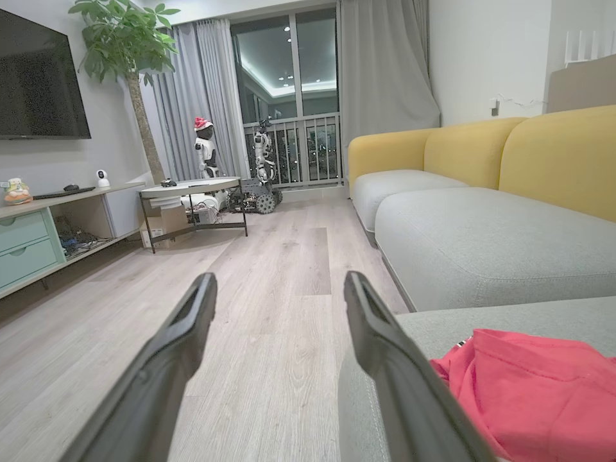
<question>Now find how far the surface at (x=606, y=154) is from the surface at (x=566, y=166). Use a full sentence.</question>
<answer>The surface at (x=566, y=166) and the surface at (x=606, y=154) are 0.183 metres apart.</answer>
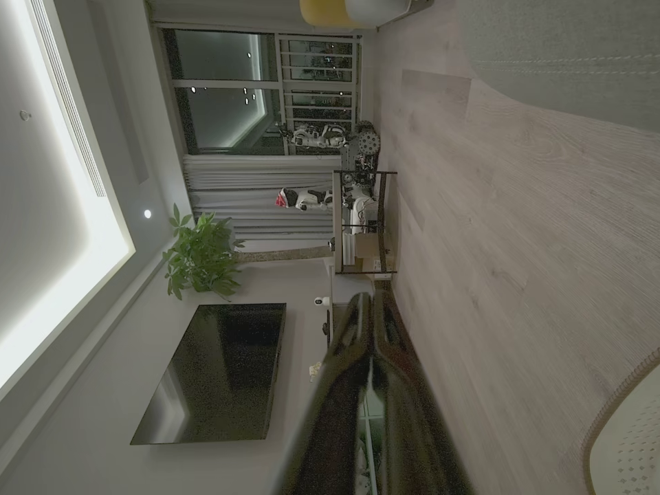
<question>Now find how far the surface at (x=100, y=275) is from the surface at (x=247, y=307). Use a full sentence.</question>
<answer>The surface at (x=247, y=307) and the surface at (x=100, y=275) are 1.566 metres apart.</answer>
